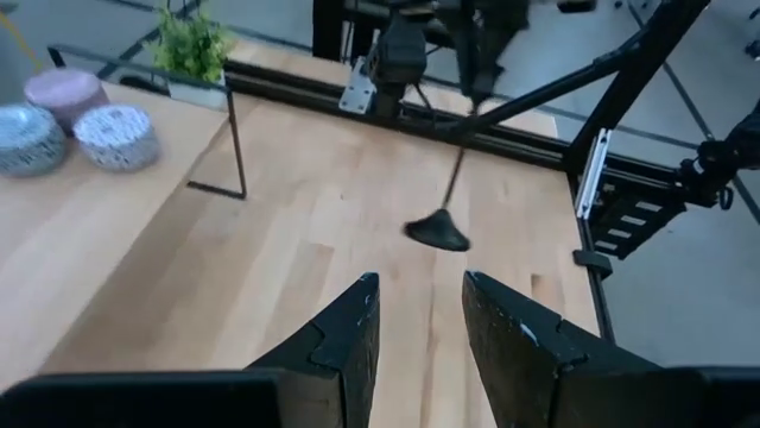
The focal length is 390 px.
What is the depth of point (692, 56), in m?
3.66
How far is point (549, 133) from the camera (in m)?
0.78
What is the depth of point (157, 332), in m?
0.42
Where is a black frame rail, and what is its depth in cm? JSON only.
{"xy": [56, 49], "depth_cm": 41.7}
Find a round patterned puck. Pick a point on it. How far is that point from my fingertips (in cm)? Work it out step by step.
Where the fingertips would meet: pixel (418, 285), depth ~ 11.0 cm
Round patterned puck: pixel (114, 134), depth ~ 34.1 cm
Forward = object depth - fingertip depth = 34.1 - 11.0 = 23.1 cm
Right of the fingertips ~ -25.1 cm
Down from the fingertips ~ -9.3 cm
Distance = sqrt(forward**2 + right**2 + down**2) = sqrt(23.1**2 + (-25.1)**2 + (-9.3)**2) = 35.4 cm
